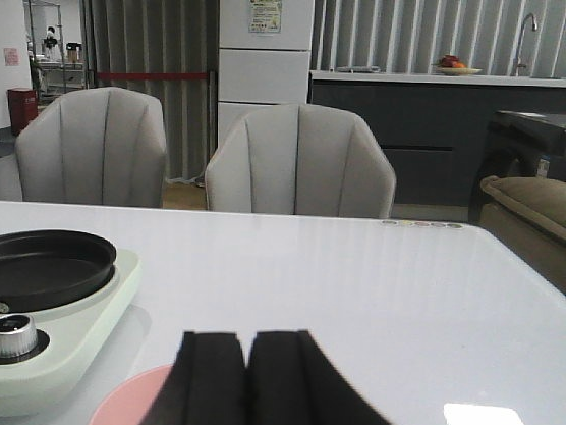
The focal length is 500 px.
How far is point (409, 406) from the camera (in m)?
0.424
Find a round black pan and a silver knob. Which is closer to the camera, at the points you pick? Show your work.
Round black pan: pixel (24, 268), depth ≈ 53.3 cm
Silver knob: pixel (14, 332), depth ≈ 36.9 cm
Compare the depths: 36.9 < 53.3
Closer to the camera: silver knob
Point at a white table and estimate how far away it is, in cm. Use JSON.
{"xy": [341, 296], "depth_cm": 61.5}
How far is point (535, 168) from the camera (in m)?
1.725
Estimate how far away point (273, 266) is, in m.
0.693
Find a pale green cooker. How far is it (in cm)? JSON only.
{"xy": [47, 356], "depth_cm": 37.5}
